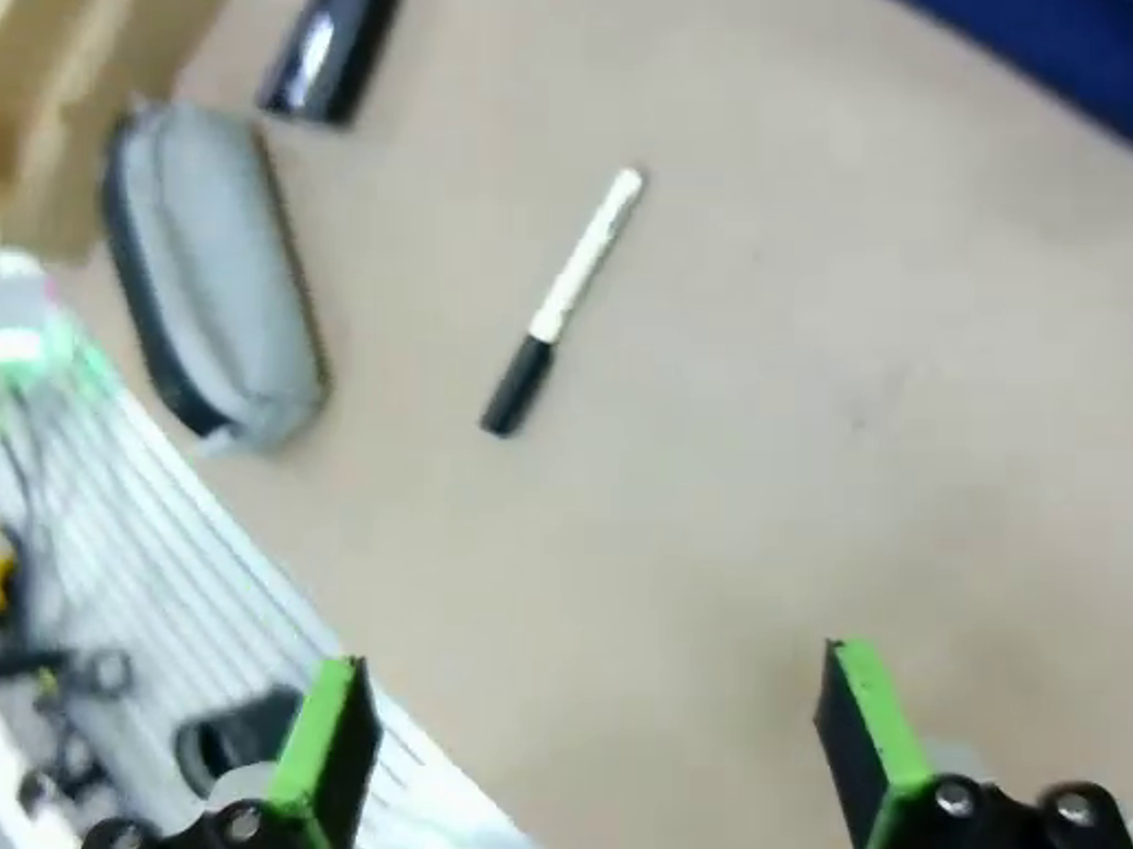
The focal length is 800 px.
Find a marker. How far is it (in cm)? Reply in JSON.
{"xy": [567, 303], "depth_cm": 35.6}
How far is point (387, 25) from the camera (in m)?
0.398
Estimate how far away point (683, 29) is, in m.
0.334
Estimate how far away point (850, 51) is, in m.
0.304
